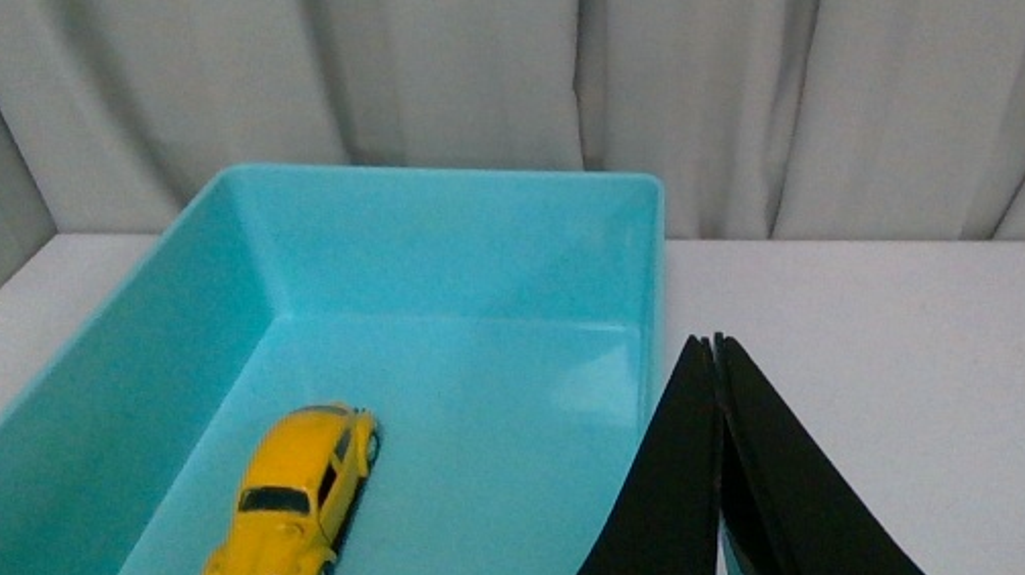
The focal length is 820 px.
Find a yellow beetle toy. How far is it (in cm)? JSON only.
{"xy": [294, 518], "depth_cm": 32.9}
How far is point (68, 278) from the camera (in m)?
0.511
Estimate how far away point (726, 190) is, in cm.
53.1
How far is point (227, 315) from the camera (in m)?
0.431
